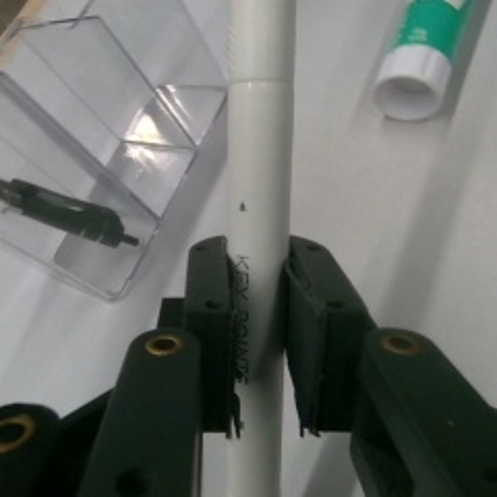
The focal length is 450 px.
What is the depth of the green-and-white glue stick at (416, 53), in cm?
16.0
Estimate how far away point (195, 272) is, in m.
0.091
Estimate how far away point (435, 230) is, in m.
0.154
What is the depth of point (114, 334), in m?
0.197
